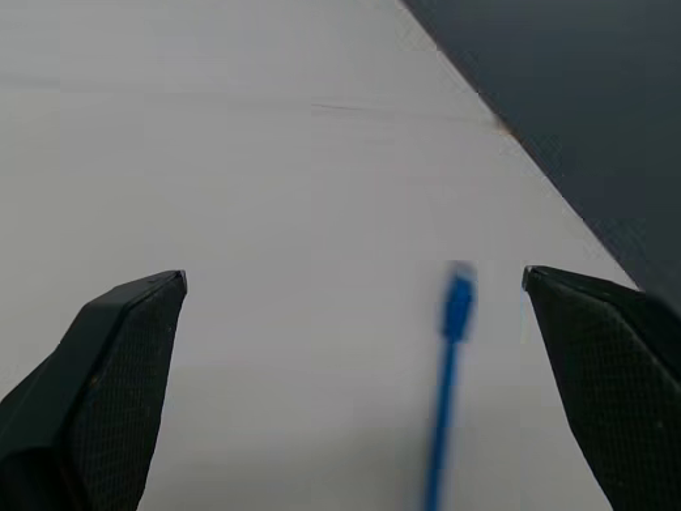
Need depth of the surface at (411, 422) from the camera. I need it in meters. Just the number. 0.171
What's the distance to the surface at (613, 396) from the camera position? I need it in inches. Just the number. 3.0
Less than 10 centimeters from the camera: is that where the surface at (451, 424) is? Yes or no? No
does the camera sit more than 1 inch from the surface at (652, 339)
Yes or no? Yes
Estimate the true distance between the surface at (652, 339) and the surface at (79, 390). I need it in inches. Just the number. 2.9
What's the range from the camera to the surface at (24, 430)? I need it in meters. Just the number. 0.056
